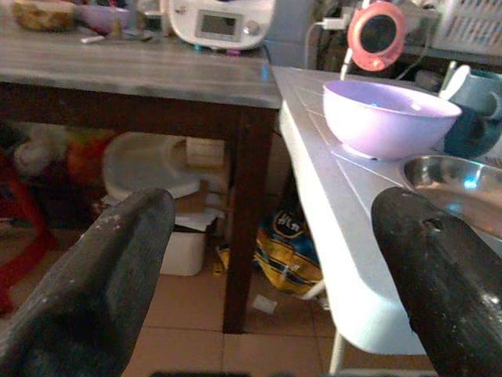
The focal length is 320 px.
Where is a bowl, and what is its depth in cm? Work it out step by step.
Pixel: (389, 117)
Edge pixels: (324, 111), (445, 133)
Apparent size = sqrt((445 - 324)**2 + (133 - 111)**2) = 123 px
Physical size ~ 11.9 cm
Distance from the camera = focal length * physical size / apparent size = 320 * 11.9 / 123 = 31.0 cm
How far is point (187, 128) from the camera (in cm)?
56.5
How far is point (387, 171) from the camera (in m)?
0.32
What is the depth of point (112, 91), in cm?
50.7
